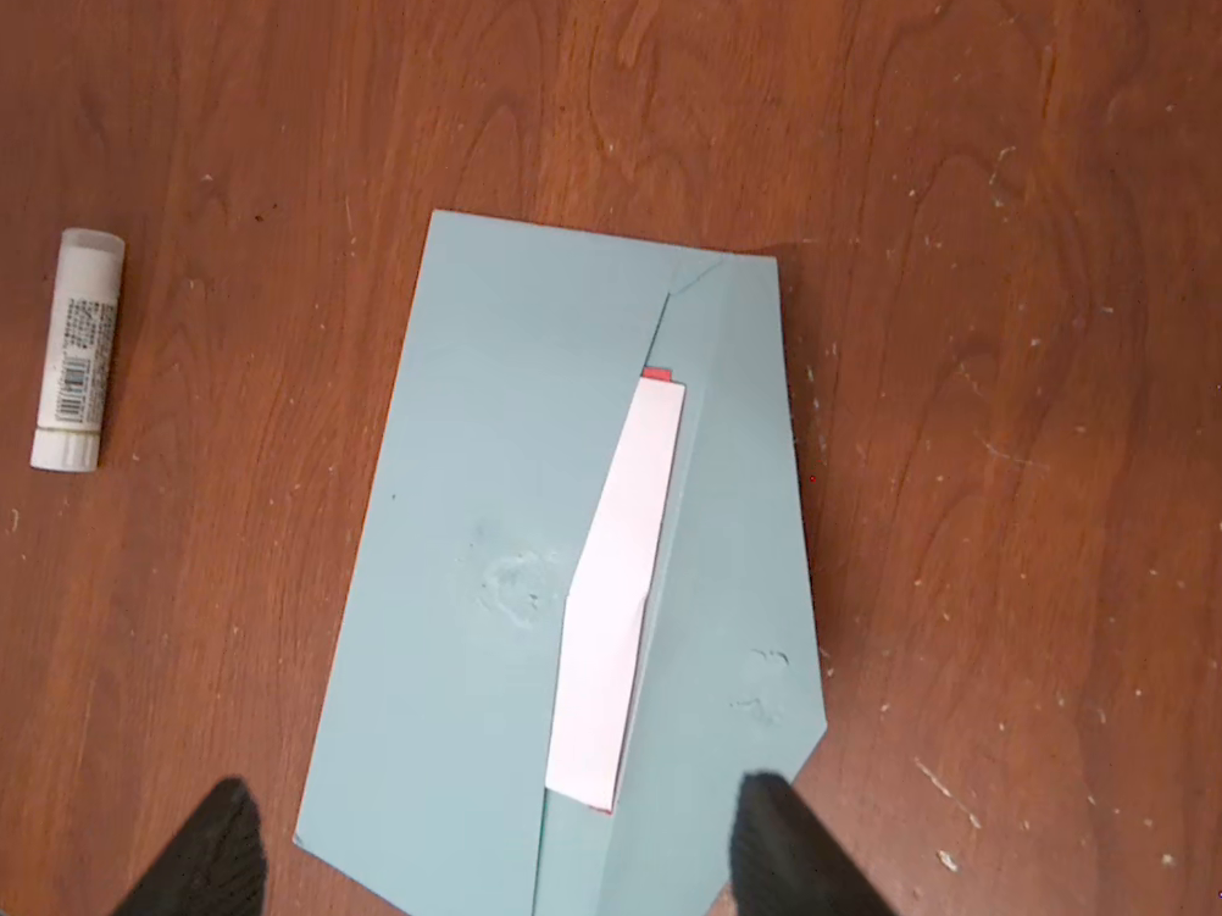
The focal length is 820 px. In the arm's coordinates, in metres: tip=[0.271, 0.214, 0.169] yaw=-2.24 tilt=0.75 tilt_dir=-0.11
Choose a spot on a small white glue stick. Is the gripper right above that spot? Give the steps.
Small white glue stick: at (77, 349)
Where the gripper would land: (725, 624)
Offset right in the picture ≈ -0.265 m
Offset up in the picture ≈ 0.091 m
Picture right, in the arm's axes = (cos(yaw), sin(yaw)) = (cos(-2.24), sin(-2.24)) = (-0.620, -0.784)
Picture up, in the arm's axes = (-sin(yaw), cos(yaw)) = (0.784, -0.620)
Move = offset right * picture right + offset up * picture up = -0.265 * (-0.620, -0.784) + 0.091 * (0.784, -0.620) = (0.236, 0.151) m
Goal = tip + move = (0.271, 0.214) + (0.236, 0.151) = (0.507, 0.365) m
Length of the move = sqrt(0.236^2 + 0.151^2) = 0.280 m
Lined up (within 0.02 m)? 0.280 >= 0.02, so no
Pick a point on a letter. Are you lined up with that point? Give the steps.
Letter: at (614, 589)
Where the gripper would land: (725, 624)
Offset right in the picture ≈ -0.036 m
Offset up in the picture ≈ 0.006 m
Picture right, in the arm's axes = (cos(yaw), sin(yaw)) = (cos(-2.24), sin(-2.24)) = (-0.620, -0.784)
Picture up, in the arm's axes = (-sin(yaw), cos(yaw)) = (0.784, -0.620)
Move = offset right * picture right + offset up * picture up = -0.036 * (-0.620, -0.784) + 0.006 * (0.784, -0.620) = (0.027, 0.025) m
Goal = tip + move = (0.271, 0.214) + (0.027, 0.025) = (0.298, 0.239) m
Length of the move = sqrt(0.027^2 + 0.025^2) = 0.037 m
Lined up (within 0.02 m)? 0.037 >= 0.02, so no
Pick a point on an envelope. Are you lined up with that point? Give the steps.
Envelope: at (473, 553)
Where the gripper would land: (725, 624)
Offset right in the picture ≈ -0.084 m
Offset up in the picture ≈ 0.015 m
Picture right, in the arm's axes = (cos(yaw), sin(yaw)) = (cos(-2.24), sin(-2.24)) = (-0.620, -0.784)
Picture up, in the arm's axes = (-sin(yaw), cos(yaw)) = (0.784, -0.620)
Move = offset right * picture right + offset up * picture up = -0.084 * (-0.620, -0.784) + 0.015 * (0.784, -0.620) = (0.064, 0.057) m
Goal = tip + move = (0.271, 0.214) + (0.064, 0.057) = (0.335, 0.271) m
Length of the move = sqrt(0.064^2 + 0.057^2) = 0.086 m
Lined up (within 0.02 m)? 0.086 >= 0.02, so no
